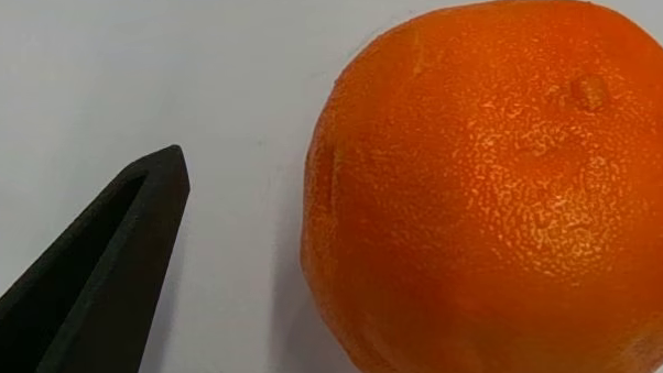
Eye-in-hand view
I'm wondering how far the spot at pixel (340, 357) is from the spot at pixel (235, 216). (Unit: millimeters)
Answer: about 43 mm
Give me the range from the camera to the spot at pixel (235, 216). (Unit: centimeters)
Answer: about 17.3 cm
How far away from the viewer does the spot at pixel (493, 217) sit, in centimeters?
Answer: about 9.7 cm
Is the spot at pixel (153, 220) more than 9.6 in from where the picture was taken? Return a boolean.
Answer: false
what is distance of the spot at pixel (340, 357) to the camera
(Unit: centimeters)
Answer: about 15.5 cm
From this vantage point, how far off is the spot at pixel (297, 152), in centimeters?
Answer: about 18.4 cm
